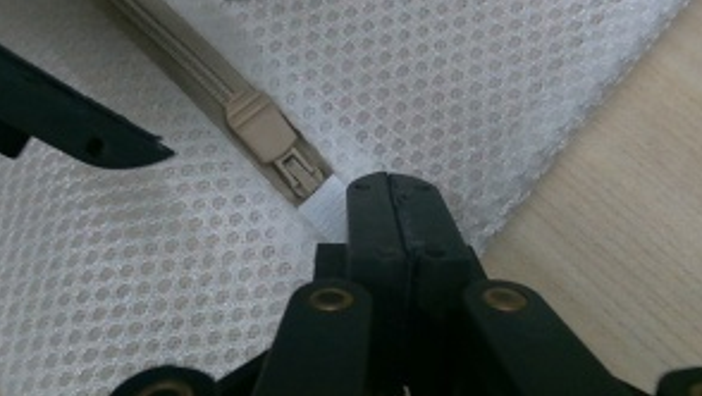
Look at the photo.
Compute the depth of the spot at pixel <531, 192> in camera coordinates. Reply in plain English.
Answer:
From the viewpoint of this photo, the spot at pixel <531, 192> is 11.1 centimeters away.
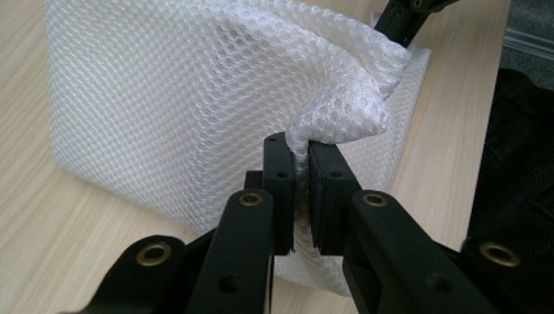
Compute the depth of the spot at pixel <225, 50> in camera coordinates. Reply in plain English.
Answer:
From the viewpoint of this photo, the spot at pixel <225, 50> is 10.5 centimeters away.
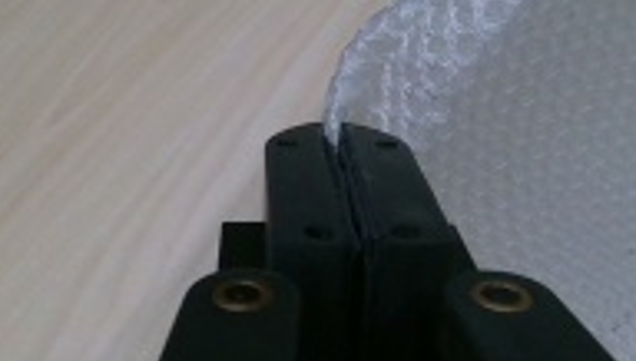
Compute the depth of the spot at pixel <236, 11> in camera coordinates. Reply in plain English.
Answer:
From the viewpoint of this photo, the spot at pixel <236, 11> is 30.5 centimeters away.
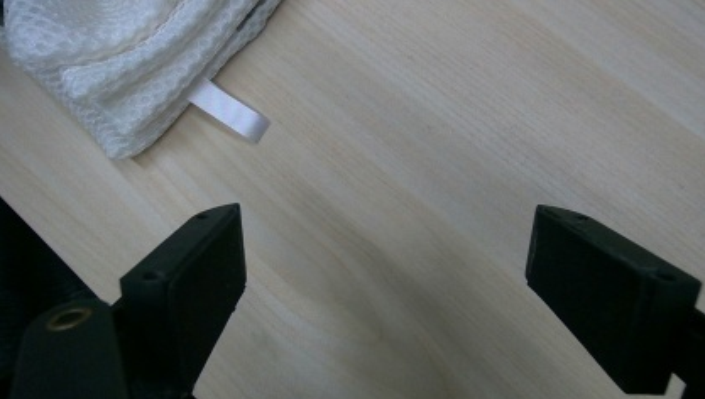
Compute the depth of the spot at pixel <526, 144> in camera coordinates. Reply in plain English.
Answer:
From the viewpoint of this photo, the spot at pixel <526, 144> is 12.9 centimeters away.
